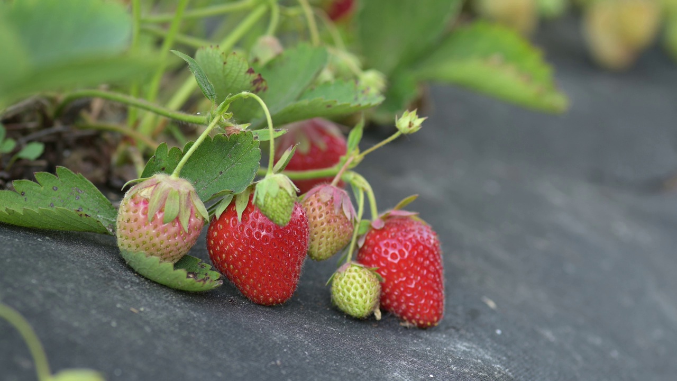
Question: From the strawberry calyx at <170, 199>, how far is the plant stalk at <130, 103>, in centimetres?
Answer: 6.0 centimetres

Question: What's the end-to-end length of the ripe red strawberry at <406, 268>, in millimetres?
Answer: 41 millimetres

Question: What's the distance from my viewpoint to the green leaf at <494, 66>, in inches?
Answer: 18.1 inches

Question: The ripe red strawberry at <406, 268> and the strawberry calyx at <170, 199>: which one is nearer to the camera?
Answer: the strawberry calyx

